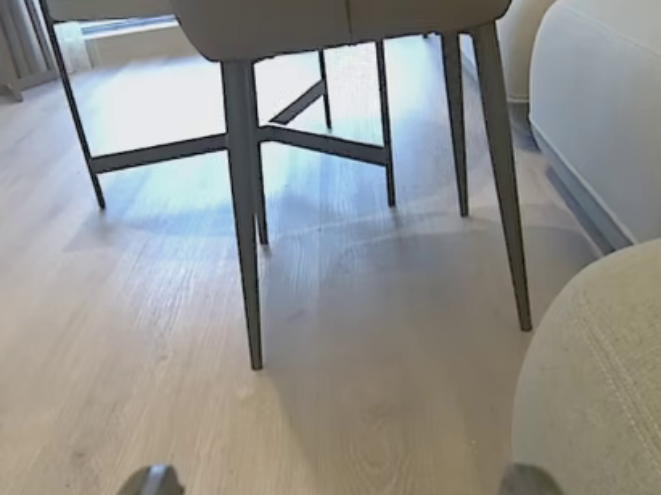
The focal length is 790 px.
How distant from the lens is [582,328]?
0.469 meters

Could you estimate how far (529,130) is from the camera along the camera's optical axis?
1.846m

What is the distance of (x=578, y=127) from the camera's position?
133.7 cm

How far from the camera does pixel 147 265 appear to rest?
5.067ft

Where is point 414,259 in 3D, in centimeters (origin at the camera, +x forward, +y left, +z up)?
(137.0, -14.4, -2.2)

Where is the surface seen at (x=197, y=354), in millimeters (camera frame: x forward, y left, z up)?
(1193, 201, -162)

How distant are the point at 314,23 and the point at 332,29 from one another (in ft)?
0.073

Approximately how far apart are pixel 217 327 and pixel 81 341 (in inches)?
9.07

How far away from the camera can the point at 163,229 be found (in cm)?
172.3

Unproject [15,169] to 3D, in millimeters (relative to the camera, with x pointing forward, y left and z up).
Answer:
(2388, 926, 225)

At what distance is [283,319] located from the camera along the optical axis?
4.085 ft

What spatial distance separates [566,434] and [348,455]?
0.510m

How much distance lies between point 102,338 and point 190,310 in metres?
0.151

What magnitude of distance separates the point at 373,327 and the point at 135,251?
0.647 meters

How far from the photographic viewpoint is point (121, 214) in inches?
72.79

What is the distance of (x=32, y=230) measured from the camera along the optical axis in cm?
184.1

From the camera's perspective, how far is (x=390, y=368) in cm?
106.2

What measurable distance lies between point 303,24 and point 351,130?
1027mm
